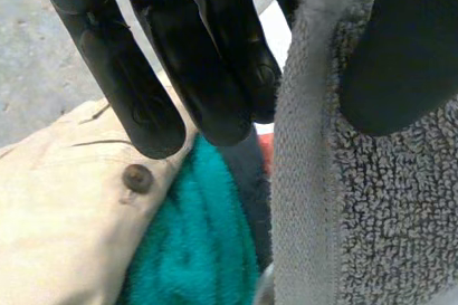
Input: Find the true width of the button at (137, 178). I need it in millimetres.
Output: 15 mm
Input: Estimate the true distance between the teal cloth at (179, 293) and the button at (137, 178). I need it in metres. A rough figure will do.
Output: 0.06 m
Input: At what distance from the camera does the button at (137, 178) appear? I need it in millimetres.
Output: 225 mm
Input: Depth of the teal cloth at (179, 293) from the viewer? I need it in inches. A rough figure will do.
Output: 9 in
